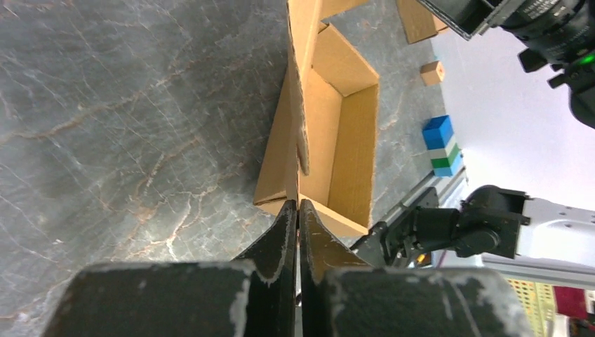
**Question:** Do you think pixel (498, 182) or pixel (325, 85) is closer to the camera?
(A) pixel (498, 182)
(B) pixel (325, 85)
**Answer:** B

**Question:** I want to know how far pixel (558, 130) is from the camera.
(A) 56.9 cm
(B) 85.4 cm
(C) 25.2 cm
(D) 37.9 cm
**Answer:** A

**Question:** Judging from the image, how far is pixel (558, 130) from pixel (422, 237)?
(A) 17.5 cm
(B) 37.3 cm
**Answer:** B

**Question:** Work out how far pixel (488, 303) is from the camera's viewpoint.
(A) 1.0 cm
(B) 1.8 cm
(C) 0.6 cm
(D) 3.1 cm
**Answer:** D

